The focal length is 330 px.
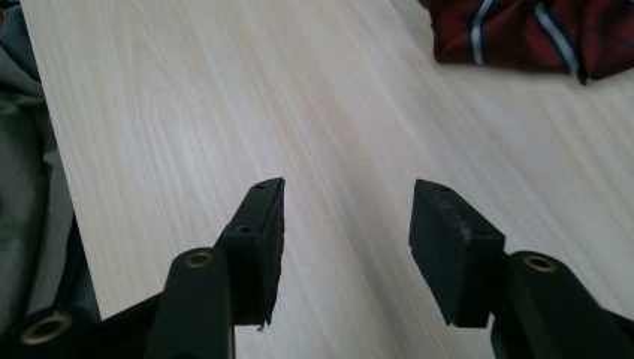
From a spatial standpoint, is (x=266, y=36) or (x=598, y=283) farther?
(x=266, y=36)

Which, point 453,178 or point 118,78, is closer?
point 453,178

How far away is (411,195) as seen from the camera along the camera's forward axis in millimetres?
162

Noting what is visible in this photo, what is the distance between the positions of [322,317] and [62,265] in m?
0.231

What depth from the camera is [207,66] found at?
0.637ft

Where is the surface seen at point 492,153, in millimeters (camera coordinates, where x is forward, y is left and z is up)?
(161, -87, 13)

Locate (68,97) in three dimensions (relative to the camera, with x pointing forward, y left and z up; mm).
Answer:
(205, 158, 52)

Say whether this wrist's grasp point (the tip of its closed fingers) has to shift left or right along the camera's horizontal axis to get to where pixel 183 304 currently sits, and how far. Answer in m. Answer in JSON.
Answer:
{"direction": "left", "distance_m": 0.033}

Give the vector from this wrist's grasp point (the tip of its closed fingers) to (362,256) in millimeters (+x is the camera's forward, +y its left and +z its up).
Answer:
(47, -14, -31)

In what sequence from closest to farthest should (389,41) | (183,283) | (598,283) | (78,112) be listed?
(183,283) < (598,283) < (389,41) < (78,112)

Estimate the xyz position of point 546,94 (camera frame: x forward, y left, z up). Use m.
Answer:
(0.163, -0.116, 0.043)

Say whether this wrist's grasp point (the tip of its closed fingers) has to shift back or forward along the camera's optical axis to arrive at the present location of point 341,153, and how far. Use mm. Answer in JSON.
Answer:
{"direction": "forward", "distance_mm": 59}

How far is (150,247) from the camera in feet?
0.575

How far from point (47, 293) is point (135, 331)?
26.8 cm

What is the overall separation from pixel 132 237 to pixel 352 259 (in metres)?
0.120

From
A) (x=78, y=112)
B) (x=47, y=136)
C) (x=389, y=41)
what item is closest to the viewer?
(x=389, y=41)

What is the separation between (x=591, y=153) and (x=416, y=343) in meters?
0.123

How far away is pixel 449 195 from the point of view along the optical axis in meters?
0.088

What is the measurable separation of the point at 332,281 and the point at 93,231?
137 millimetres

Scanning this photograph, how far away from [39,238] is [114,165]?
0.441 feet

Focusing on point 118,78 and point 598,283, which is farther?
point 118,78

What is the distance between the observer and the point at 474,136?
16.4 centimetres

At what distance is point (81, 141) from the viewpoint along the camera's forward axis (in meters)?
0.196

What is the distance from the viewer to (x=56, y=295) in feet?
0.837

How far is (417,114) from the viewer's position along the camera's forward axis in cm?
17.0

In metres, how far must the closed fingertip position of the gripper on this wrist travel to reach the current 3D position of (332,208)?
0.054

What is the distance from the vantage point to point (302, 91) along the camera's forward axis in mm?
181
